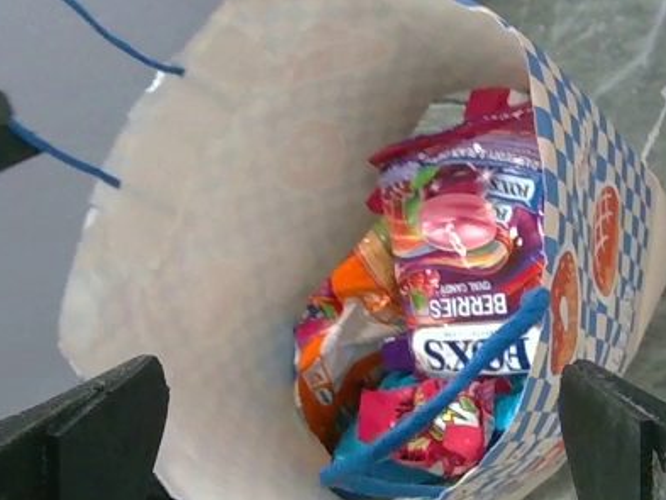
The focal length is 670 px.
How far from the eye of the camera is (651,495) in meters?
0.094

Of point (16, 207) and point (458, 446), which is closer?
point (458, 446)

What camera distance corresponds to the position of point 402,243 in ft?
1.303

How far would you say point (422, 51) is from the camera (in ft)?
1.271

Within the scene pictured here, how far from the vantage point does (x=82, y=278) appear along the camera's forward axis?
36.1cm

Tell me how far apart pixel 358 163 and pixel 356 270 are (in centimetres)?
7.4

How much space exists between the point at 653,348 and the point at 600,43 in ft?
0.836

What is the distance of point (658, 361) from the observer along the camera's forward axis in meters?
0.423

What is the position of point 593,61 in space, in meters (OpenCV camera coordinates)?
(0.211, -0.152, 0.531)

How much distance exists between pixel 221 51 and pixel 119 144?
7.6cm

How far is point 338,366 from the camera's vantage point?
0.433 m

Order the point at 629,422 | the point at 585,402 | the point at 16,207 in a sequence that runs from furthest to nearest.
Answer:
1. the point at 16,207
2. the point at 585,402
3. the point at 629,422

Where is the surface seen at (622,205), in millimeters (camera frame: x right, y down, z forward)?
(139, -21, 310)

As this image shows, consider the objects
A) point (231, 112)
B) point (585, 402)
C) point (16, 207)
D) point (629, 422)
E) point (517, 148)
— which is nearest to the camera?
point (629, 422)

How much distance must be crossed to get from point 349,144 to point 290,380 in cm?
16.5

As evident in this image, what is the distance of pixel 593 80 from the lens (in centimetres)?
52.4

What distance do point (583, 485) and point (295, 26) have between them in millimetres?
308

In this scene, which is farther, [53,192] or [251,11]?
[53,192]

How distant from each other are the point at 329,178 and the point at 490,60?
0.138 meters

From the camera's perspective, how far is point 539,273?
1.059 ft

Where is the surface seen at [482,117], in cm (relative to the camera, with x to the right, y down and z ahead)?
(8.1, -7.1, 36.0)

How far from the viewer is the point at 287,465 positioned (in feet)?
1.280
